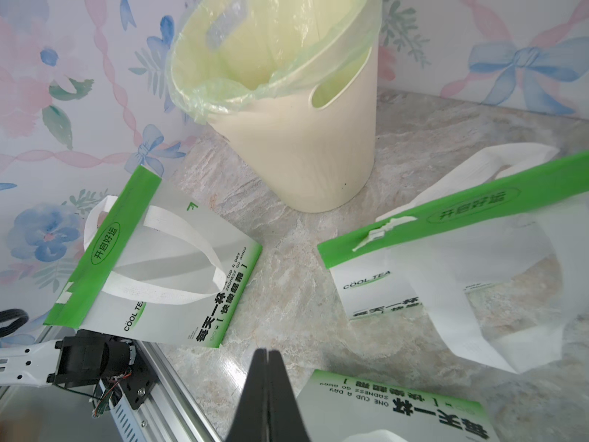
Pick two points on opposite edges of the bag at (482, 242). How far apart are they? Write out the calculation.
Physical size ~ 18.3 cm
Edge pixels: (479, 151), (488, 365)
Size in the image = sqrt((488 - 479)**2 + (365 - 151)**2) = 214 px
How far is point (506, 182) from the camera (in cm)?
14.4
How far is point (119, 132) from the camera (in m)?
0.642
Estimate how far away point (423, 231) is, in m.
0.170
